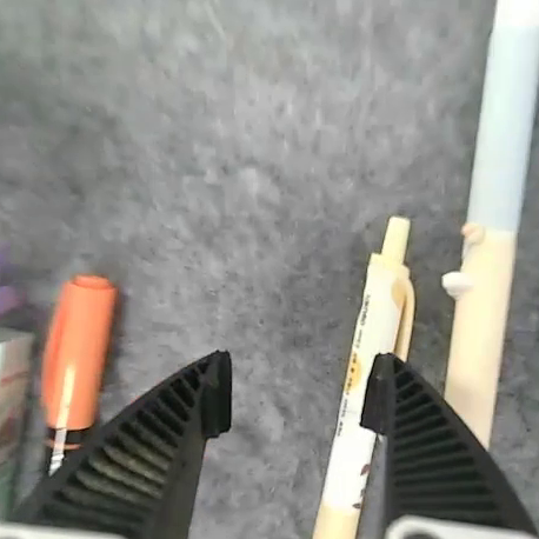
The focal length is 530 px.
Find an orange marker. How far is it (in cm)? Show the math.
Position in the image: (80, 341)
Opposite edges: (41, 369), (102, 380)
Span in pixels = sqrt((102 - 41)^2 + (380 - 369)^2) = 62 px
True span ≈ 1.7 cm
Distance from the camera = focal length * true span / span in pixels = 530 * 1.7 / 62 = 14.5 cm
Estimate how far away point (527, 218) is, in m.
0.140
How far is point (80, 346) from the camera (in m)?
0.141
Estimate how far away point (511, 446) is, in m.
0.144
